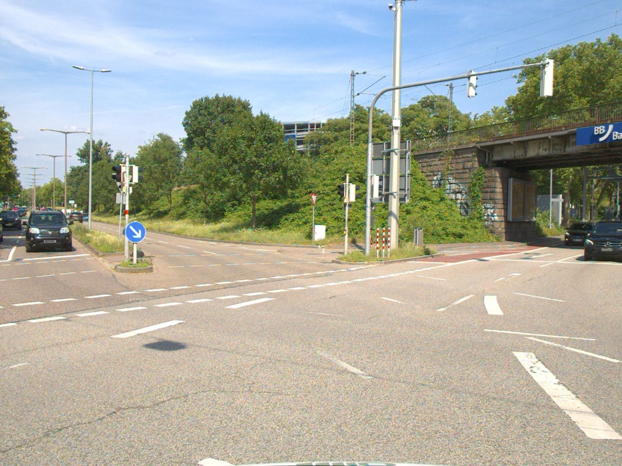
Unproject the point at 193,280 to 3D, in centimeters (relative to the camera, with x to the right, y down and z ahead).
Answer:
(-290, 113, 1558)

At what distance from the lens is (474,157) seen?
42970 millimetres

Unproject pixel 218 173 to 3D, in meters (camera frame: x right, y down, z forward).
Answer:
(-6.42, -3.97, 43.70)

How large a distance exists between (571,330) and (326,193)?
128 feet

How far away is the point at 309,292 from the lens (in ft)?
44.0

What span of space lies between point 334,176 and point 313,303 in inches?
1530

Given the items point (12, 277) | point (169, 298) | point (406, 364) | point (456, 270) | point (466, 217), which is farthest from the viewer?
point (466, 217)

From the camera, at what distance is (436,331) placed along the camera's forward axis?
8.86 m

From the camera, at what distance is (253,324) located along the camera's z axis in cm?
936

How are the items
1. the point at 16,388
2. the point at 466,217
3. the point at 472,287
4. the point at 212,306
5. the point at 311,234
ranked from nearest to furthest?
the point at 16,388 < the point at 212,306 < the point at 472,287 < the point at 311,234 < the point at 466,217

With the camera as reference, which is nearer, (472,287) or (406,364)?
(406,364)

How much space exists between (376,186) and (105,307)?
14.6 meters

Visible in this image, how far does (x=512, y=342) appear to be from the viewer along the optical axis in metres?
8.09

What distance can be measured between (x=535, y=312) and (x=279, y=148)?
33.6 metres

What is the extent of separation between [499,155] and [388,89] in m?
20.9

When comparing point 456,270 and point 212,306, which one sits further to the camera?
point 456,270

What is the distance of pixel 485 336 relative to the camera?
27.9ft

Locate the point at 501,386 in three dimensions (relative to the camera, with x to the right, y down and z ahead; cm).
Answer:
(179, 138, 590)

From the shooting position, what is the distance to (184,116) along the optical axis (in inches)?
2960

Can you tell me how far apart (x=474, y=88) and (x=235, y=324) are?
1530 centimetres

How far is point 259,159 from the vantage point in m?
42.5

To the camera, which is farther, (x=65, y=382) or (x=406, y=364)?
(x=406, y=364)

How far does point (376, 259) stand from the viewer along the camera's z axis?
75.6 feet
